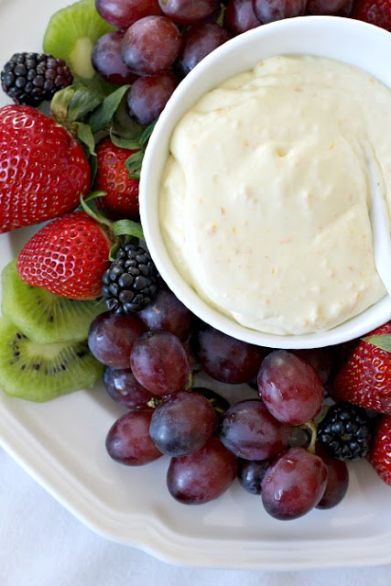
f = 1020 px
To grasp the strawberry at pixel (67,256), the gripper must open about 31 mm.
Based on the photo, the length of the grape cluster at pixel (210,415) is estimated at 110 mm.
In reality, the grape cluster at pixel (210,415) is 62 mm wide.
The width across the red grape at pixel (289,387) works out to 21 mm.
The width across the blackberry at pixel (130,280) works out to 20 mm.
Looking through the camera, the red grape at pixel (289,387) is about 361 mm away.
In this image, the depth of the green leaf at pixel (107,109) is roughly 384 mm.
